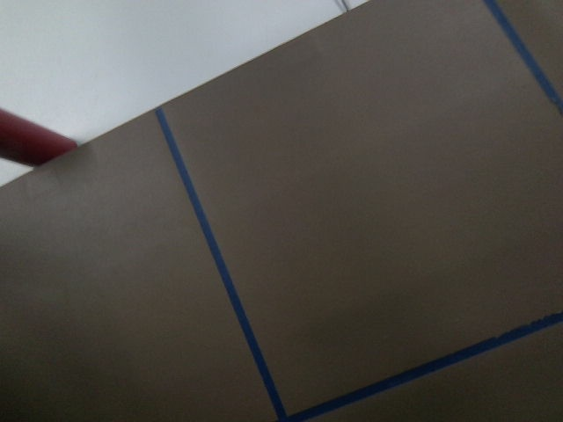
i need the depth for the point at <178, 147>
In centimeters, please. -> 49.3 centimeters
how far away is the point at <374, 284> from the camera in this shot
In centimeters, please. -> 43.3 centimeters
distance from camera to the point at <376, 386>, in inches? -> 16.5 inches
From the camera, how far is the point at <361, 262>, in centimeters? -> 43.8 centimeters
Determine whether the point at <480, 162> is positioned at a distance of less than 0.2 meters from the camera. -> No
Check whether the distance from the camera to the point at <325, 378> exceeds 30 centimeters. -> Yes
